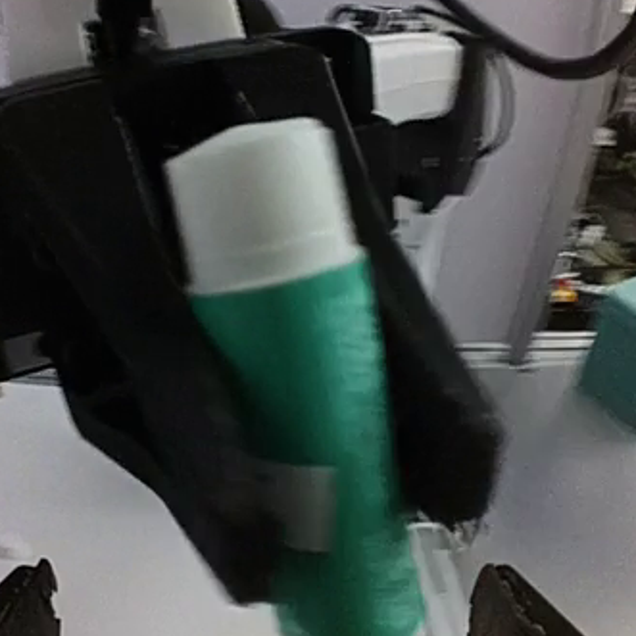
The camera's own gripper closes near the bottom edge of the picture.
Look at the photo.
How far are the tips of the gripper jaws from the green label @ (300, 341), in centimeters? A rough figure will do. 5
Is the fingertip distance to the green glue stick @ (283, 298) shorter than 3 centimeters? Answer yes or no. no
